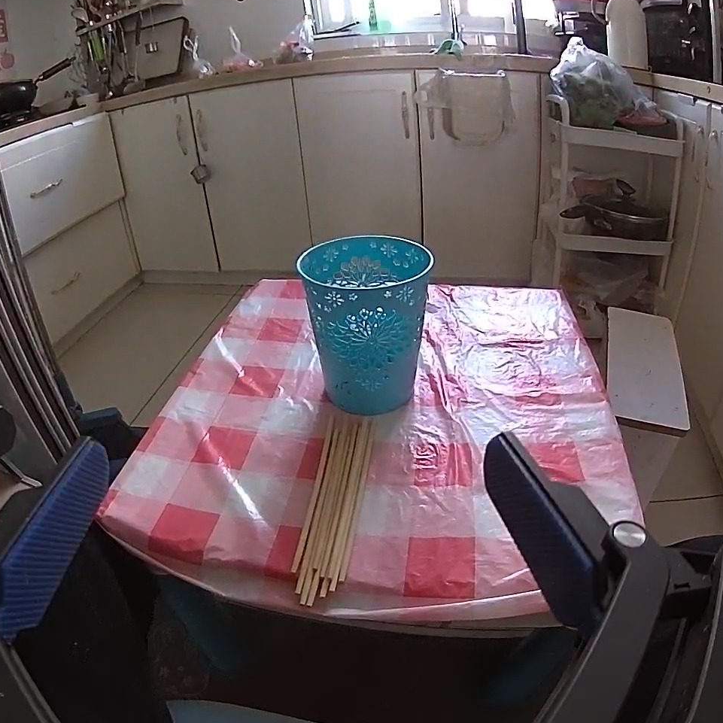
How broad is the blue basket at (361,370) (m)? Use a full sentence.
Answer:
The true width of the blue basket at (361,370) is 0.108m.
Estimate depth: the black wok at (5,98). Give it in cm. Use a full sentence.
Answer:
The distance from the camera to the black wok at (5,98) is 127.9cm.
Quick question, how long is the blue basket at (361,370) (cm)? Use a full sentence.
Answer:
The actual length of the blue basket at (361,370) is close to 18.9cm.
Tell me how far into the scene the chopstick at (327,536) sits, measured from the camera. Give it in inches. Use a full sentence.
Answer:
The chopstick at (327,536) has a depth from the camera of 13.6in.
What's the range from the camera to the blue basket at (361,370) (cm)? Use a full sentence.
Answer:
Measured from the camera, the blue basket at (361,370) is 44.4cm away.
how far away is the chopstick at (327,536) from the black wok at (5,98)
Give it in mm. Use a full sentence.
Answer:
The direct distance between the black wok at (5,98) and the chopstick at (327,536) works out to 1698mm.
